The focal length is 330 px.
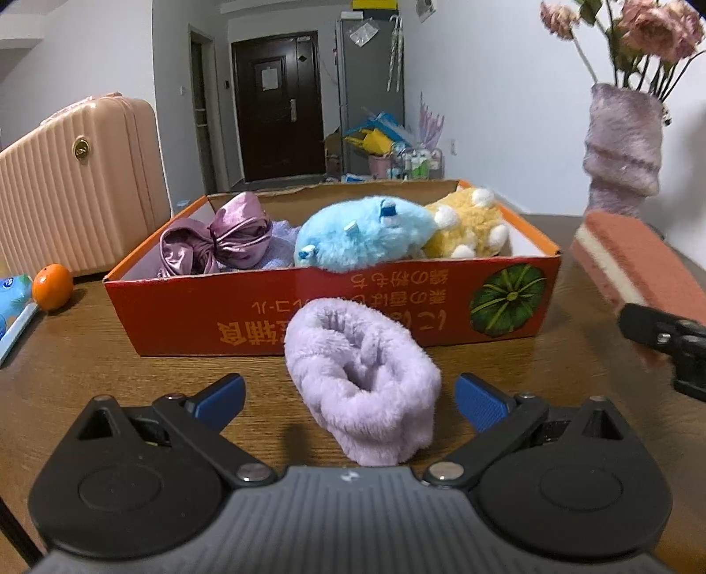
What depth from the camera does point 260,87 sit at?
3742mm

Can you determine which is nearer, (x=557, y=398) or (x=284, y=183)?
(x=557, y=398)

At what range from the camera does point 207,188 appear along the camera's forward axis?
325.7cm

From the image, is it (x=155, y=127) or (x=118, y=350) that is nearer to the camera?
(x=118, y=350)

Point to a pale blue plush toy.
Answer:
(362,236)

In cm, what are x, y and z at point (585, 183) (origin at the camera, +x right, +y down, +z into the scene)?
(61.5, -29.2, 67.1)

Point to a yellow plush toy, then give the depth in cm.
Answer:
[472, 232], 22.9 cm

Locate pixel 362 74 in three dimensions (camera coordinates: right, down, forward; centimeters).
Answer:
(9.1, -186.5, 234.5)

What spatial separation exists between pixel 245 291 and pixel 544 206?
1005mm

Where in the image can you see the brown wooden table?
[110, 379]

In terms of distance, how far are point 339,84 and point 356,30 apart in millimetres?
538

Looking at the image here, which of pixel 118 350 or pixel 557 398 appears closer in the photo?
pixel 557 398

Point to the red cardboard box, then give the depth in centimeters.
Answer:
(185, 309), 20.1 centimeters

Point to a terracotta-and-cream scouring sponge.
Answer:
(636, 269)

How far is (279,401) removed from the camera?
19.2cm

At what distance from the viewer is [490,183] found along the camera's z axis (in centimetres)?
124.5

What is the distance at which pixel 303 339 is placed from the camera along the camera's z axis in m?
0.152

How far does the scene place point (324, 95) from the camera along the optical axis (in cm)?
389.7

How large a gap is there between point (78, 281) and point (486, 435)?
52.4 cm

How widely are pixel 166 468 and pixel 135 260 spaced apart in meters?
0.233

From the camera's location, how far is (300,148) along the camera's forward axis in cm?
428.7

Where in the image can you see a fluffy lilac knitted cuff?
[362,379]

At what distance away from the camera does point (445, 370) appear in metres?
0.208
